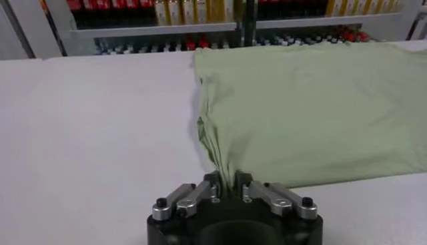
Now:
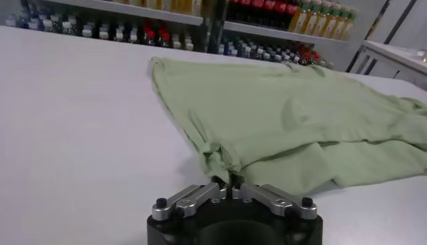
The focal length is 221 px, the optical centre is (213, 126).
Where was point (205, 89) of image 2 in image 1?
[228, 75]
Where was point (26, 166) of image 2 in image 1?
[107, 132]
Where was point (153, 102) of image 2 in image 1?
[186, 90]
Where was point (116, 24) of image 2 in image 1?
[163, 45]
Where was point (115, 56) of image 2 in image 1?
[159, 63]
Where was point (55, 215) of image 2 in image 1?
[125, 154]
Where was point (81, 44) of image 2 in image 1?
[133, 59]
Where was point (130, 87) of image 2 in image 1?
[170, 82]
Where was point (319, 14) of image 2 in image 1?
out of view
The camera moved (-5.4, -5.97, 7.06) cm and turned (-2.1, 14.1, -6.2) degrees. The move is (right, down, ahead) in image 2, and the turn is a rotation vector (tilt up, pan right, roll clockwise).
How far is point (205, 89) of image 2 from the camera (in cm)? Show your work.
In image 1: (228, 75)
Lens distortion: small
Corrected for the turn = (228, 75) rotated by (2.1, -14.1, 6.2) degrees = (179, 65)
Disparity in x = 179 - 205 = -26 px
Pixels from centre = 179 - 213 = -34 px
Depth = (focal length × move right - pixels from centre × move ahead) / disparity = (221 × (-5.4) - (-34) × 7.06) / (-26) = (-1193.4 - (-240.04)) / (-26) = -953.36 / (-26) = 36.7 cm
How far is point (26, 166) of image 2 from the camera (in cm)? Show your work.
In image 1: (107, 132)
Lens distortion: small
Corrected for the turn = (107, 132) rotated by (2.1, -14.1, 6.2) degrees = (30, 107)
Disparity in y = 107 - 166 = -59 px
Pixels from centre = 107 - 126 = -19 px
Depth = (focal length × move down - pixels from centre × move ahead) / disparity = (221 × (-5.97) - (-19) × 7.06) / (-59) = (-1319.37 - (-134.14)) / (-59) = -1185.23 / (-59) = 20.1 cm
